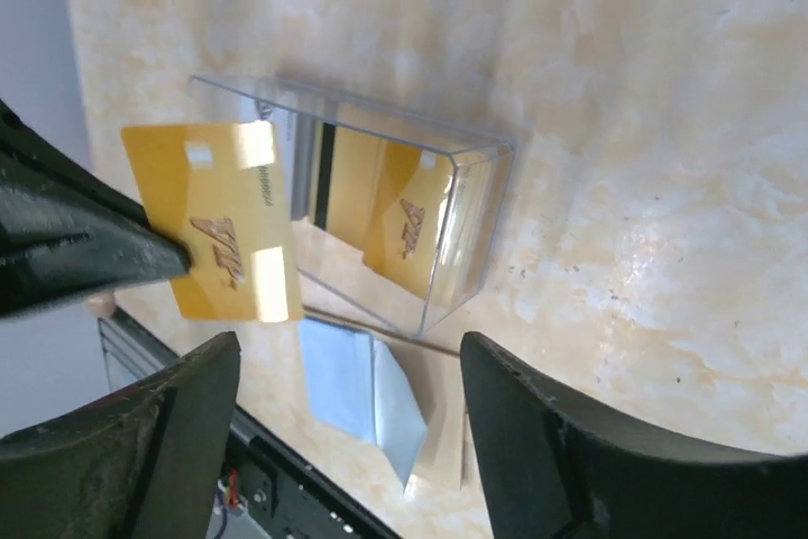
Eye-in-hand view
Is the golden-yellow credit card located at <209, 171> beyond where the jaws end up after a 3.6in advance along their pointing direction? No.
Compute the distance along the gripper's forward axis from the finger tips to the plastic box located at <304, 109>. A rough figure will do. About 19cm.
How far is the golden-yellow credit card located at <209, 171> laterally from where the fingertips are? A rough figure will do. Left by 5cm.
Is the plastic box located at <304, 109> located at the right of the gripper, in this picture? No.
